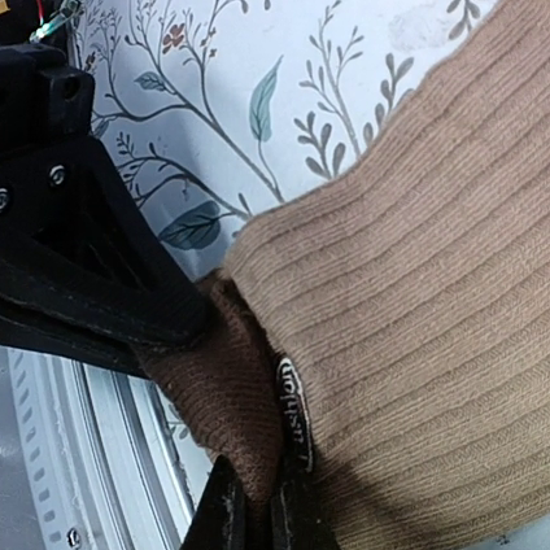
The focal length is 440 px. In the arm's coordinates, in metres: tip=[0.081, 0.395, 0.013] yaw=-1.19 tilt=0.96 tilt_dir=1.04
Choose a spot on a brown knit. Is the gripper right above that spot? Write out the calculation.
Brown knit: at (461, 297)
Spot straight below the gripper: (288, 461)
Gap right in the image ≈ 0.045 m
Gap up in the image ≈ 0.037 m
Image right, in the arm's axes = (cos(yaw), sin(yaw)) = (cos(-1.19), sin(-1.19)) = (0.372, -0.928)
Image up, in the arm's axes = (-sin(yaw), cos(yaw)) = (0.928, 0.372)
Move = gap right · image right + gap up · image up = 0.045 · (0.372, -0.928) + 0.037 · (0.928, 0.372) = (0.051, -0.028) m
Goal = tip + move = (0.081, 0.395) + (0.051, -0.028) = (0.132, 0.367) m
Length of the move = √(0.051² + (-0.028)²) = 0.058 m
Lined up (within 0.02 m)? 0.058 ≥ 0.02, so no
